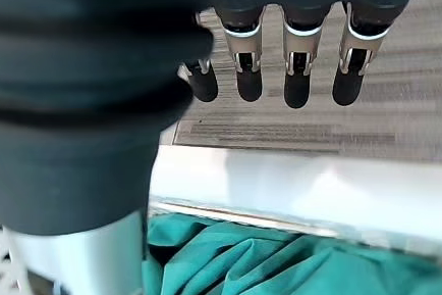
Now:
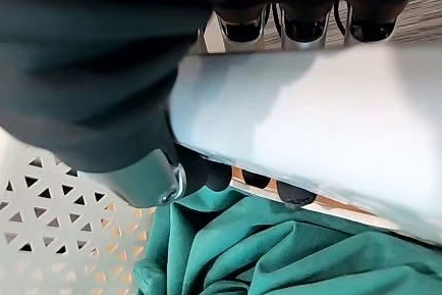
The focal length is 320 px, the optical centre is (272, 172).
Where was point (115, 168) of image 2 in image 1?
on the gripper
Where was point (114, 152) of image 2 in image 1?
on the gripper
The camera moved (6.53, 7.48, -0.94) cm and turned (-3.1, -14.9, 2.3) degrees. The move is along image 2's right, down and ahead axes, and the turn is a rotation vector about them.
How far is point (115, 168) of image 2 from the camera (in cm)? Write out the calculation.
Same point in image 1: it moves with the camera, so can't triangulate
Depth ≈ 7.3 cm
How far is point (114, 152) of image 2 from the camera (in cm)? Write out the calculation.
Same point in image 1: it moves with the camera, so can't triangulate
Depth ≈ 6.7 cm
